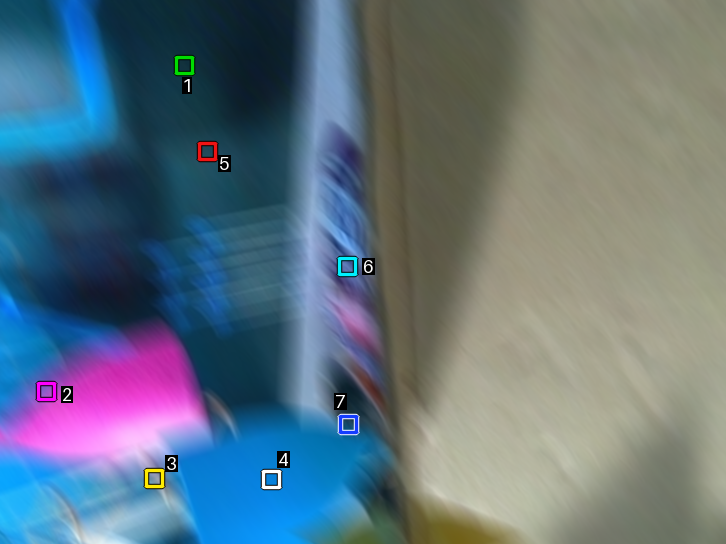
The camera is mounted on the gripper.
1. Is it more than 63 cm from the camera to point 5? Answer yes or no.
no
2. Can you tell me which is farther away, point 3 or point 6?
point 3
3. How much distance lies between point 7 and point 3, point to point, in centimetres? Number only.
38.5
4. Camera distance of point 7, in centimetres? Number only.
52.4
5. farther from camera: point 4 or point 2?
point 2
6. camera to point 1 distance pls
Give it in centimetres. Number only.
44.0
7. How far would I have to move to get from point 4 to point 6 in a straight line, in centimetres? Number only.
14.3
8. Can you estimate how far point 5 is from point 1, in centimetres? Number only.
7.3
